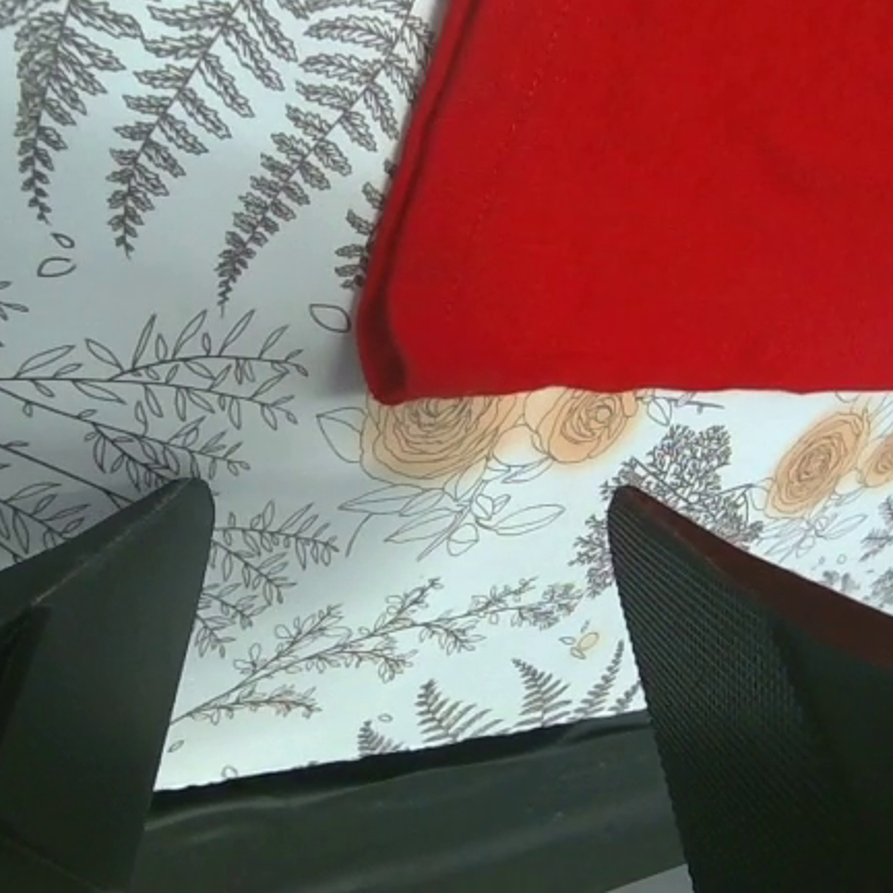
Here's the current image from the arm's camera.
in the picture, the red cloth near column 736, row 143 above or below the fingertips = Above
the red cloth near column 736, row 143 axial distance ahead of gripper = 63 mm
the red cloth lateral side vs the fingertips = Right
